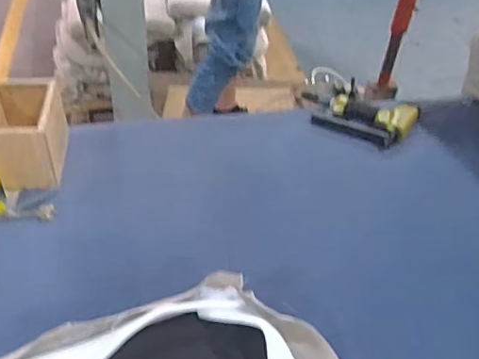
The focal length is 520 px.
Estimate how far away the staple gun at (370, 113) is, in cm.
112.3
